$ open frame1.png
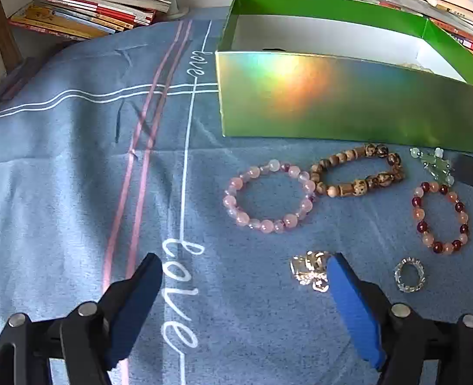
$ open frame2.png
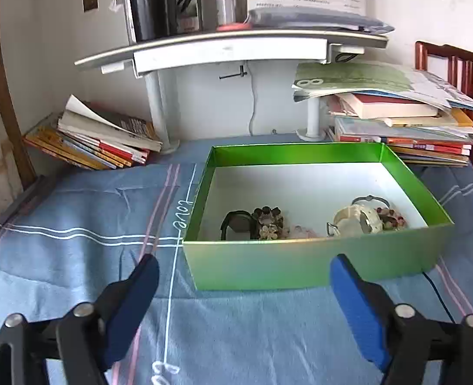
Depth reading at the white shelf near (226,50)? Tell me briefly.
Somewhere near 11.6 inches.

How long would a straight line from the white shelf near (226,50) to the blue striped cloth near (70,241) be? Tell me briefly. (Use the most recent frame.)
roughly 13.7 inches

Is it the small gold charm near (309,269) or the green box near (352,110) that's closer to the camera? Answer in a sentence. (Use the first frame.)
That would be the small gold charm.

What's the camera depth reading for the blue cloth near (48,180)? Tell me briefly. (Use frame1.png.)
Somewhere near 7.6 inches.

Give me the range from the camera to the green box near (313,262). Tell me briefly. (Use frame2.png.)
About 9.3 inches.

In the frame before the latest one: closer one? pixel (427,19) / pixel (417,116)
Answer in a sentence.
Pixel (417,116) is closer to the camera.

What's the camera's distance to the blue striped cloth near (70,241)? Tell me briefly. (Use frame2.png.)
Close to 13.5 inches.

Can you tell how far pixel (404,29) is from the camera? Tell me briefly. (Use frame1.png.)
10.6 inches from the camera.

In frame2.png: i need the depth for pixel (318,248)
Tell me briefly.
About 8.9 inches from the camera.

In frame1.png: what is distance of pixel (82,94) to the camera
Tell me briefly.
10.4 inches.

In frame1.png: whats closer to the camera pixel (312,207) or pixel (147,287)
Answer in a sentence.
Pixel (147,287) is nearer.

